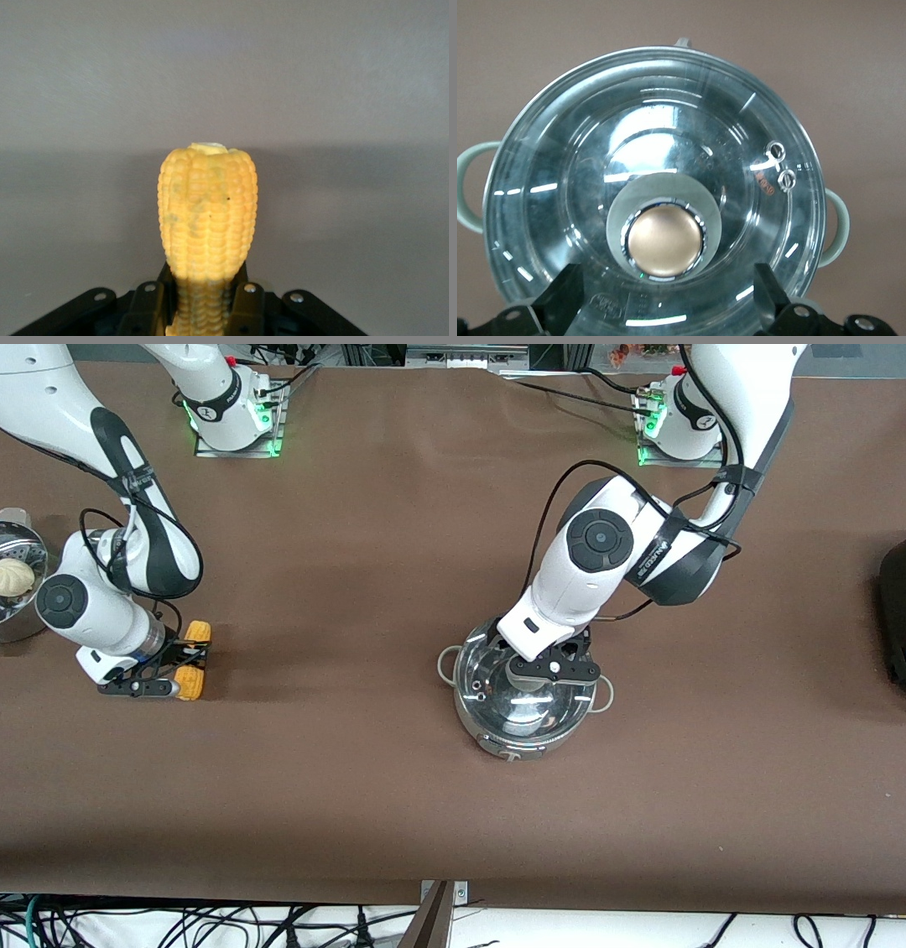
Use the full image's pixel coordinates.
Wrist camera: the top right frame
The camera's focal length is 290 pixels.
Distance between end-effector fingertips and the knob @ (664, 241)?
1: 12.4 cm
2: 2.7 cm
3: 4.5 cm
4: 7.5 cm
2
